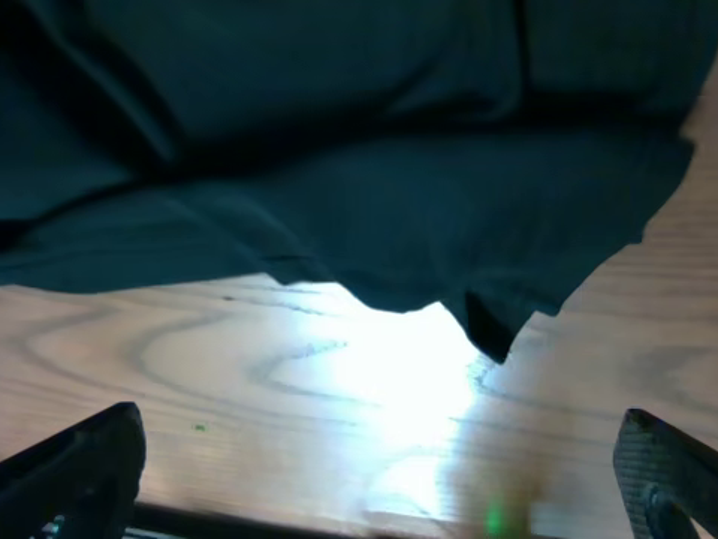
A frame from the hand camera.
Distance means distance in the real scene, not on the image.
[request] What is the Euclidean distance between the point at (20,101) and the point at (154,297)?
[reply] My estimate is 131mm.
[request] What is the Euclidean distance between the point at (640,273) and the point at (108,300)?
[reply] My estimate is 321mm.
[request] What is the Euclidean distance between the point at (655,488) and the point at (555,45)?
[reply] My estimate is 172mm.
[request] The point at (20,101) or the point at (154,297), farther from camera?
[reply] The point at (154,297) is deeper.
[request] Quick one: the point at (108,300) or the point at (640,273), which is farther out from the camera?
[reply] It's the point at (108,300).
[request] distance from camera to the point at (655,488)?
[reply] 82mm or so.
